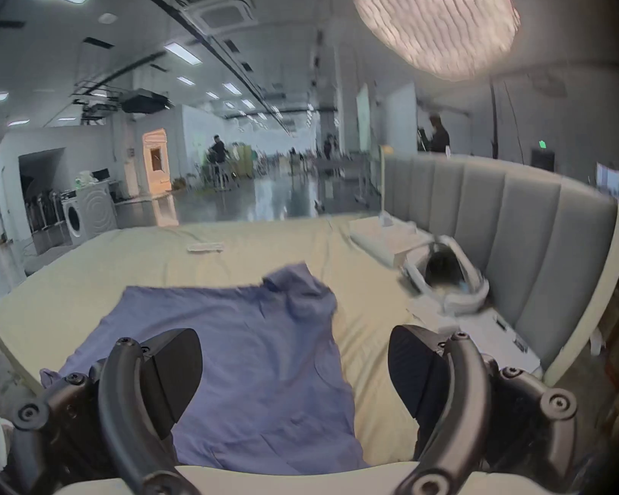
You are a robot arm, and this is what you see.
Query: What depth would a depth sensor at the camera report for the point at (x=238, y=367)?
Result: 0.36 m
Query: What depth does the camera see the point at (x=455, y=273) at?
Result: 0.56 m
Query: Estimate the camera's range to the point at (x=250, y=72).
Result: 5.55 m
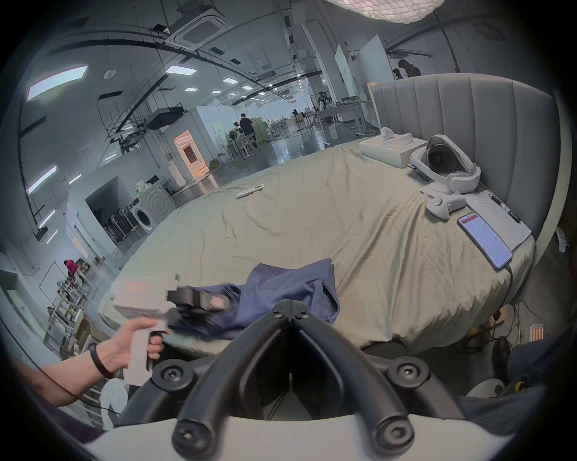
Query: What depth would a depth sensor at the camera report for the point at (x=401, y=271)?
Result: 0.26 m
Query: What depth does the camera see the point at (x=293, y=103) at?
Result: 5.78 m
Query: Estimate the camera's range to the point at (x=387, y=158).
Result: 0.59 m
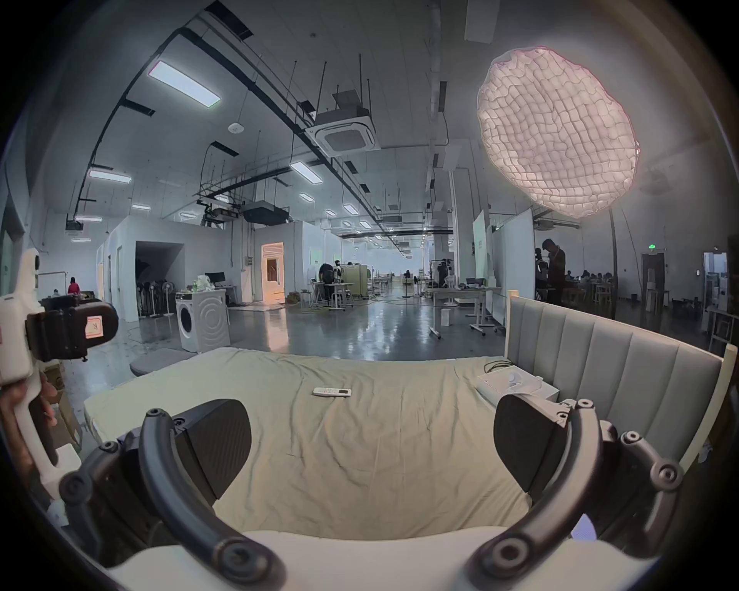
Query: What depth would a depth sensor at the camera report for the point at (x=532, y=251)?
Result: 2.21 m
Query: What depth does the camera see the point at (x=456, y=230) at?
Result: 5.77 m
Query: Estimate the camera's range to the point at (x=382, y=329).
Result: 3.92 m
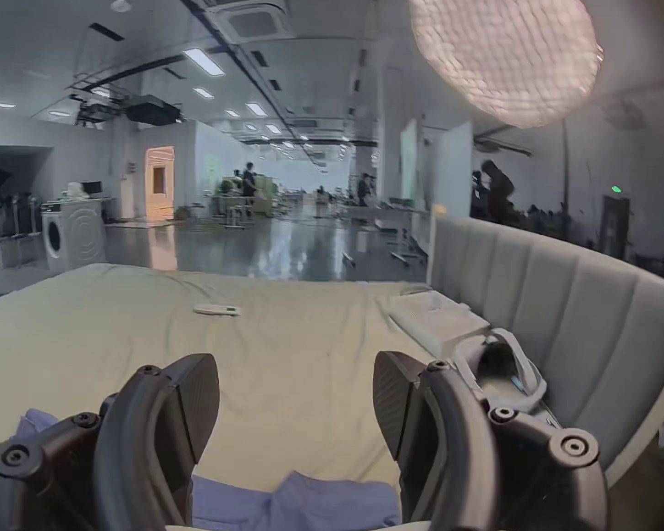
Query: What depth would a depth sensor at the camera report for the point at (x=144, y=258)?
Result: 3.01 m
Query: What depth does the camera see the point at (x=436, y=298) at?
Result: 0.78 m
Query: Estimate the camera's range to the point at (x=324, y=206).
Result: 7.13 m
